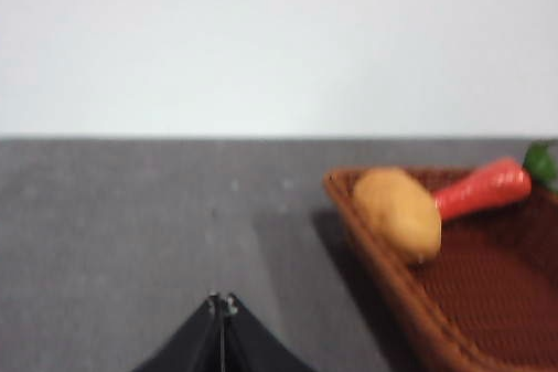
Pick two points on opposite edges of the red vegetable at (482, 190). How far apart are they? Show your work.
Physical size ≈ 3.6 cm
Endpoints: (476, 170), (489, 209)
Apparent size = √((489 − 476)² + (209 − 170)²) = 41 px
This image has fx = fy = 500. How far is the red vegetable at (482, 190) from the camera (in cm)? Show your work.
Depth = focal length × physical size ÷ apparent size = 500 × 3.6 ÷ 41 = 43.9 cm
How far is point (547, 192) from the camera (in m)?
0.434
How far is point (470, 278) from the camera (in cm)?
40.0
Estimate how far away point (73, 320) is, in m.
0.359
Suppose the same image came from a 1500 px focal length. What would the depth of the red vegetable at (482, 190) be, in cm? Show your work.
Depth = focal length × physical size ÷ apparent size = 1500 × 3.6 ÷ 41 = 131.7 cm
